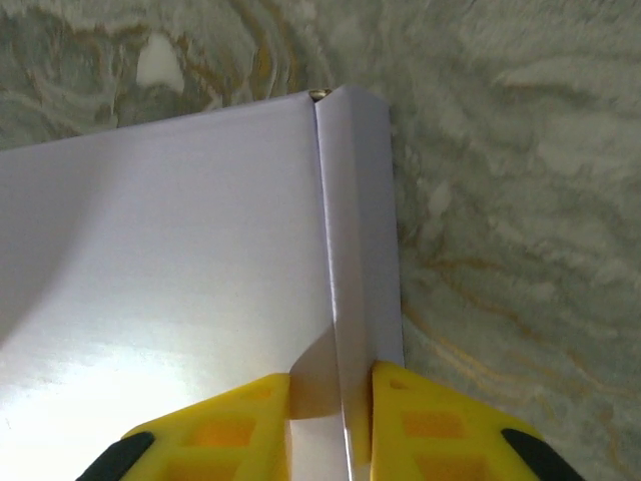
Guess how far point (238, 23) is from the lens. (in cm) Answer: roughly 12.0 cm
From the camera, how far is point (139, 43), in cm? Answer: roughly 13.6 cm
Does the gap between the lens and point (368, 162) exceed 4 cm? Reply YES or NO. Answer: YES
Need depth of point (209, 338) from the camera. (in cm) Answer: roughly 9.9 cm
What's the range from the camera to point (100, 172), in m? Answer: roughly 0.105 m
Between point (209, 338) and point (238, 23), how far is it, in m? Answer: roughly 0.094 m
